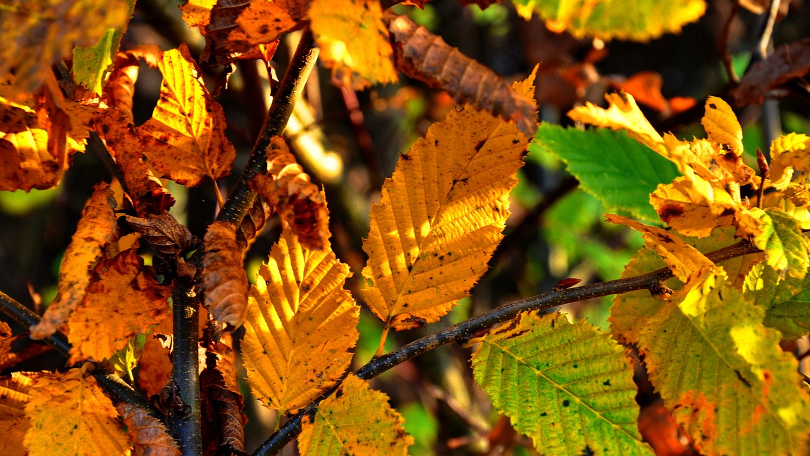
In this image, is the backlit leaf at column 440, row 217 over 200 millimetres away from the camera? True or false? true
What's nearer the camera in this picture, the spot at column 509, row 139 or the orange leaf at column 81, row 259? the orange leaf at column 81, row 259
What's the difference between how far the green leaf at column 561, row 386 is and how far the spot at column 235, row 308 is from the camera, in mm? 35 millimetres
Report the depth value at the spot at column 519, row 344. (Unit: mm) 243 millimetres
Give me the direct distance from the orange leaf at column 81, row 259 to the green leaf at column 561, row 386. (Unit: mm) 142 millimetres
The spot at column 292, row 6 is how far from the camera, in mm? 206 millimetres
